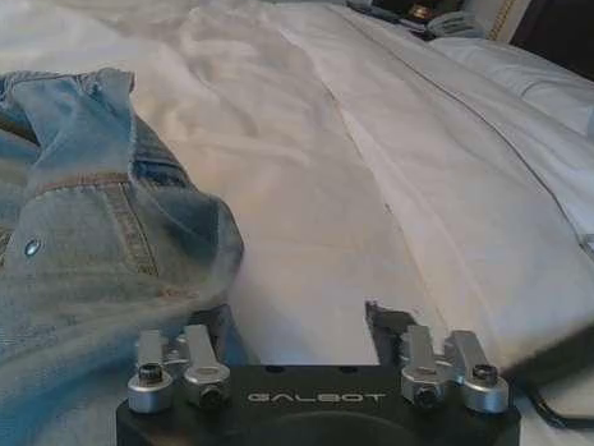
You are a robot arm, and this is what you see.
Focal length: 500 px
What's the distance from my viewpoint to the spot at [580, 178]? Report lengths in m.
0.602
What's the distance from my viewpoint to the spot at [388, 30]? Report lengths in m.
1.258
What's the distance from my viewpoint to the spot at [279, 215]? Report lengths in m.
0.428
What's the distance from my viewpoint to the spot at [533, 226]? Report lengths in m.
0.483
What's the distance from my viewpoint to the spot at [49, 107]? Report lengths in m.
0.358
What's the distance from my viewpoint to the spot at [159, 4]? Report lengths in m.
1.060
